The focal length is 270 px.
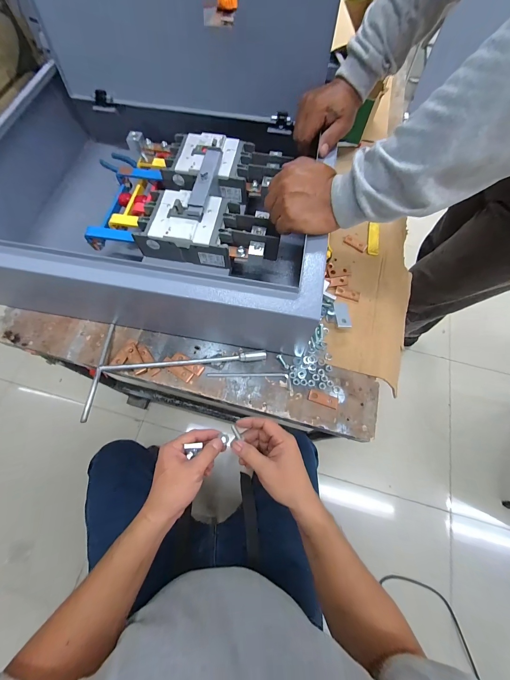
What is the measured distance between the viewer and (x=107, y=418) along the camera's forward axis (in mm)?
1281

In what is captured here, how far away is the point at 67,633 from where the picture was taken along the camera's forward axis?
0.279m

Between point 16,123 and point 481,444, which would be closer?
point 16,123

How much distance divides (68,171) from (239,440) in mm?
687

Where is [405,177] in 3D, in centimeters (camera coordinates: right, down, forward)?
(15.6, -16.9, 27.5)

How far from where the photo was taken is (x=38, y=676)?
26.0 centimetres

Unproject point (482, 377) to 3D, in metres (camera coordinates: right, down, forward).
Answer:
(0.962, 0.158, 1.121)

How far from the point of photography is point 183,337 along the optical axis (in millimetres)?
487

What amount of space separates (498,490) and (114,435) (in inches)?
66.33

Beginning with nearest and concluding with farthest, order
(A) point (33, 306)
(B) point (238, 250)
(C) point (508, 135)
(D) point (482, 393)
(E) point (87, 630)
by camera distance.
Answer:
(C) point (508, 135) < (E) point (87, 630) < (B) point (238, 250) < (A) point (33, 306) < (D) point (482, 393)

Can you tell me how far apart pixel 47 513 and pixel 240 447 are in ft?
4.060

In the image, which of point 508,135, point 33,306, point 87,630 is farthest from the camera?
point 33,306

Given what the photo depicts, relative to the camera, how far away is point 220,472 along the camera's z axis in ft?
3.133

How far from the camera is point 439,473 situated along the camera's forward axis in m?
0.988

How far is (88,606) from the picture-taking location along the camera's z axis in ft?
0.950

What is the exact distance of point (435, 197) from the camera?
0.286 meters

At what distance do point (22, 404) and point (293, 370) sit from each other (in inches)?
49.42

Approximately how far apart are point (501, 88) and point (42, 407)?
154.1 cm

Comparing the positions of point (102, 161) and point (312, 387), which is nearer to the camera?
point (312, 387)

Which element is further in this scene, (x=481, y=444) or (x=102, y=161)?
(x=481, y=444)

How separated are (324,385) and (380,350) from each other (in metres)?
0.122

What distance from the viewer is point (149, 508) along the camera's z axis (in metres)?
0.337

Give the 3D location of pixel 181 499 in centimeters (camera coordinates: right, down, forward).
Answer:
(-9.4, 20.5, 34.1)
